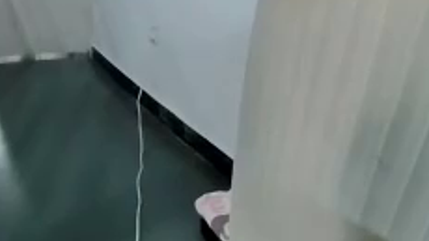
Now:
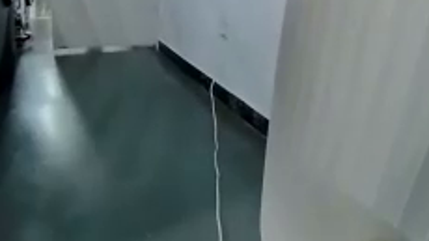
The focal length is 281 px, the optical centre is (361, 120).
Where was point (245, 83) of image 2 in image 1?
[174, 92]
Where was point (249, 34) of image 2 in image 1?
[179, 38]
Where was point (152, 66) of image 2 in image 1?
[85, 74]
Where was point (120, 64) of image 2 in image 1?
[54, 73]
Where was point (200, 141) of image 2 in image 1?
[126, 159]
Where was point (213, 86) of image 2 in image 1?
[141, 97]
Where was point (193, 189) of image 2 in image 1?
[114, 217]
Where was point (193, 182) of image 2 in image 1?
[114, 208]
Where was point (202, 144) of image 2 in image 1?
[128, 163]
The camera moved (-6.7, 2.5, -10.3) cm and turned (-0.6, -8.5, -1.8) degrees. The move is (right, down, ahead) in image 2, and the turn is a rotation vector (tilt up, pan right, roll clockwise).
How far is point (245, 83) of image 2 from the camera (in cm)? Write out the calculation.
Same point in image 1: (174, 92)
Lens distortion: too large to triangulate
Depth ~ 134.9 cm
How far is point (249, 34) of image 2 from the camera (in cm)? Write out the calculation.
Same point in image 1: (179, 38)
Lens distortion: too large to triangulate
Depth ~ 127.0 cm
